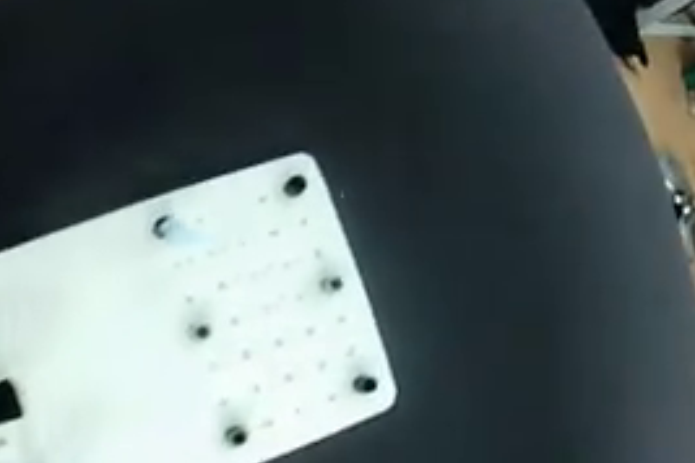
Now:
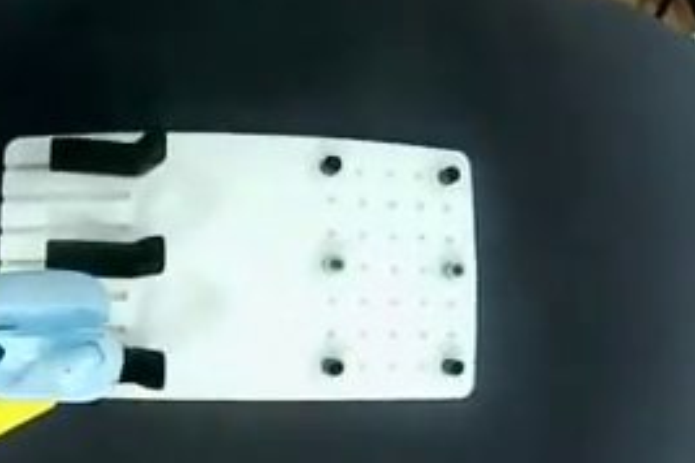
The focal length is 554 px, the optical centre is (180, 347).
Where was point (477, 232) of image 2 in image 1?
[346, 231]
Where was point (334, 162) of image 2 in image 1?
[167, 222]
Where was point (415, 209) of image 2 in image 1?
[269, 236]
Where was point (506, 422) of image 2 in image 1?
[442, 407]
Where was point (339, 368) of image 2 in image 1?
[244, 434]
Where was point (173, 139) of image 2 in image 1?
out of view
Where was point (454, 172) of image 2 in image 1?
[299, 180]
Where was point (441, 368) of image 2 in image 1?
[353, 389]
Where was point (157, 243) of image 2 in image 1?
[7, 387]
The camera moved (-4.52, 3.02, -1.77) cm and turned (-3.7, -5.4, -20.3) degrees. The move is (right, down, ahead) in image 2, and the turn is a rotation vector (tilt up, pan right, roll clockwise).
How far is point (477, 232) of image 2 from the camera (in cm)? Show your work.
In image 1: (346, 231)
Lens distortion: too large to triangulate
Depth by eye ≈ 31.7 cm
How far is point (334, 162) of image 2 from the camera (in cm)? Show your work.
In image 1: (167, 222)
Lens distortion: too large to triangulate
Depth by eye ≈ 30.3 cm
